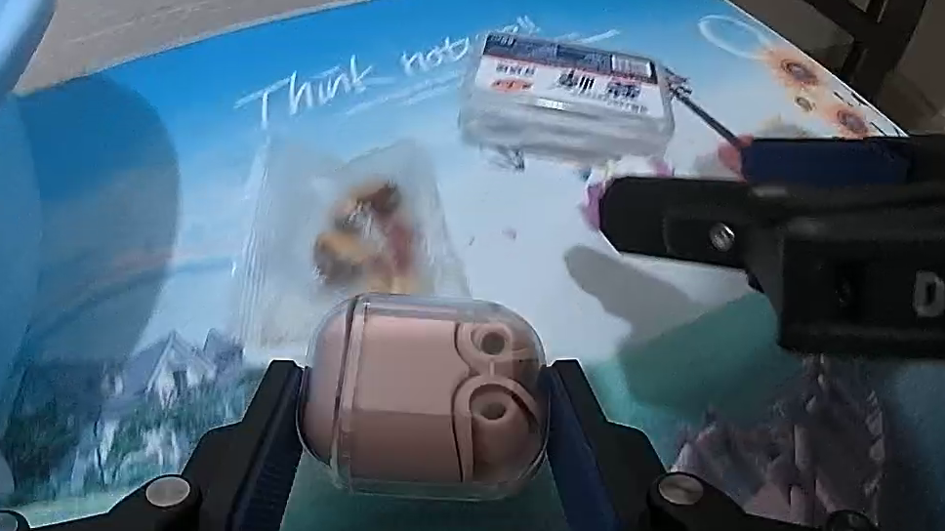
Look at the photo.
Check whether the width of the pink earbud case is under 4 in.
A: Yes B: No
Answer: A
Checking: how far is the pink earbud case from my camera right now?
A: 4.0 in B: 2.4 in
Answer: A
